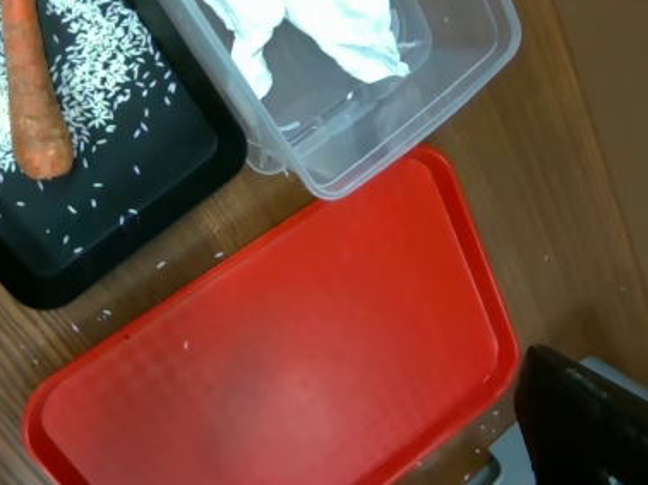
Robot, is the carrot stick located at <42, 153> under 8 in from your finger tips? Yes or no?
no
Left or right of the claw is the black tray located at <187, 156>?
left
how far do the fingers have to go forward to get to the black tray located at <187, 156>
about 12.1 in
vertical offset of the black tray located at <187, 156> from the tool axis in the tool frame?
down 3.8 in
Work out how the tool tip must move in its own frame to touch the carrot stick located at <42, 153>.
left 5.1 in, down 2.6 in and forward 9.6 in
